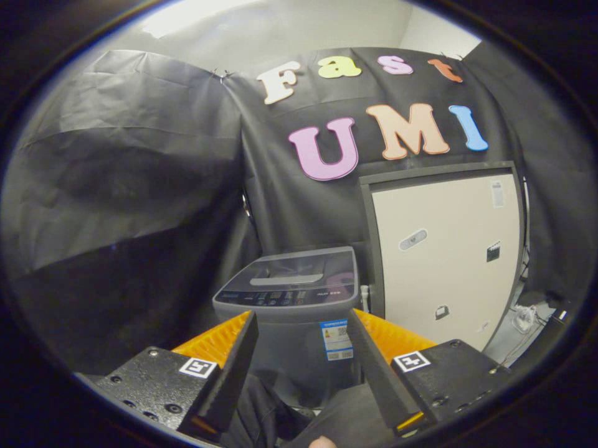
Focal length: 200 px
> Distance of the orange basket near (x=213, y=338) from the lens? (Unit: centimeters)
That's 9.8 centimeters.
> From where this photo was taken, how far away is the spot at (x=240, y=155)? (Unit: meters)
Looks like 0.724 meters.
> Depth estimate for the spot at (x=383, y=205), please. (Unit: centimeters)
I'd estimate 28.0 centimeters.
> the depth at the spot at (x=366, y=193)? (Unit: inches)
The spot at (x=366, y=193) sits about 11.1 inches away.
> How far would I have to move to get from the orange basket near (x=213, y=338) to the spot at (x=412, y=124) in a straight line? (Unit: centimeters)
Straight line: 76.4 centimeters.
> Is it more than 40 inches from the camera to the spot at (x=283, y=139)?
no
